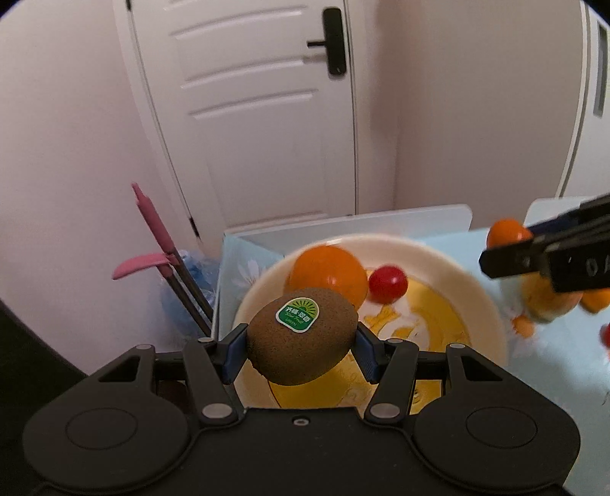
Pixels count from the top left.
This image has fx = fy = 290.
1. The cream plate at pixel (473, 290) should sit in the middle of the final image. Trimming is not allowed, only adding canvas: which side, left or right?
Right.
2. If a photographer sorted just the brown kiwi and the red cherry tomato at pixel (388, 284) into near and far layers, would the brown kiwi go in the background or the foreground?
The foreground.
